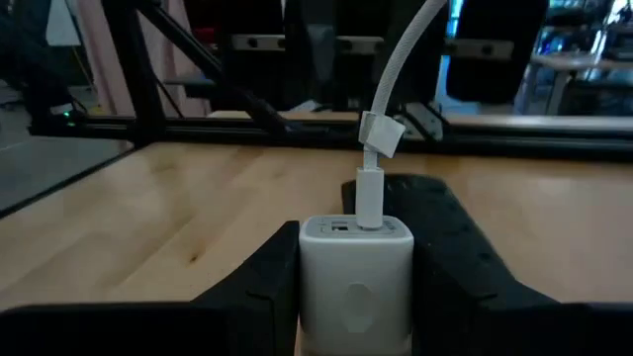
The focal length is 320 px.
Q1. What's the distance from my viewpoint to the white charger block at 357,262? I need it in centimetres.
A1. 8.3 cm

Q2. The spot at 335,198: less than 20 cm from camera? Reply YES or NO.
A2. NO

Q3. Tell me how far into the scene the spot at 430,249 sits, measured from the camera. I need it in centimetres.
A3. 8.1 cm

